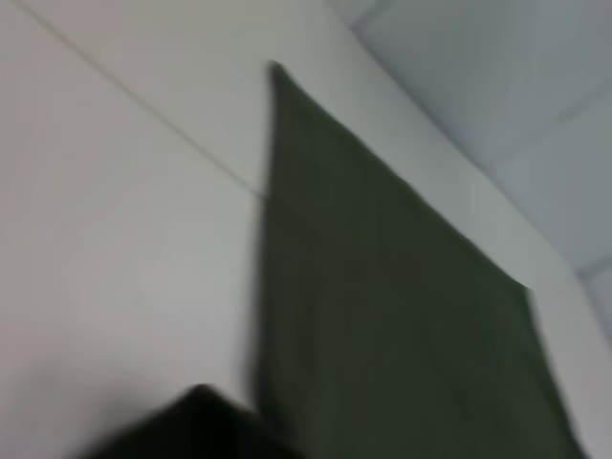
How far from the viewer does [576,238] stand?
1225mm

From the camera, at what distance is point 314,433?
329 mm

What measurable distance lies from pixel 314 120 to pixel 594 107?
2.212 feet

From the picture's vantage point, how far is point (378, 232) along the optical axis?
56.6 centimetres

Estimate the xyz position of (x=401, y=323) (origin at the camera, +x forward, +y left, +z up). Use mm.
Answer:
(500, -87, -78)

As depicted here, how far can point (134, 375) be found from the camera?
0.268 m

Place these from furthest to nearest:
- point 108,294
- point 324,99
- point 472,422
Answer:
point 324,99 → point 472,422 → point 108,294

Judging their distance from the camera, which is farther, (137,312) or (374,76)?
(374,76)

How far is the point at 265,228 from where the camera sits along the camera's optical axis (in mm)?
420

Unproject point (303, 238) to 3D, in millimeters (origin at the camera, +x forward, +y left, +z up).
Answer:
(450, -3, -4)

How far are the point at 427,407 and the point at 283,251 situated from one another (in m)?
0.170

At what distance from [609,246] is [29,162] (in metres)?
1.234

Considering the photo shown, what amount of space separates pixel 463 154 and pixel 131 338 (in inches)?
35.61

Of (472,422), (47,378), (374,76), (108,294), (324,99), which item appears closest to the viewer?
(47,378)

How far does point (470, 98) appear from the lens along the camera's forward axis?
3.321ft

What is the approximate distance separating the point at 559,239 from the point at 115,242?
1122mm

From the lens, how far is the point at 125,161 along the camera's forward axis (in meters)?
0.346

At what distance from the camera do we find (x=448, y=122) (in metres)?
1.041

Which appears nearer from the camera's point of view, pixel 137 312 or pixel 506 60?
pixel 137 312

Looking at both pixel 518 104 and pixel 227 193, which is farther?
pixel 518 104

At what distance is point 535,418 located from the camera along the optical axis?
61.7 cm

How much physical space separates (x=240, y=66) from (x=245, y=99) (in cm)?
5.0

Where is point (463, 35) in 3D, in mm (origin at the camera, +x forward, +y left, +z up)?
(939, -262, 316)
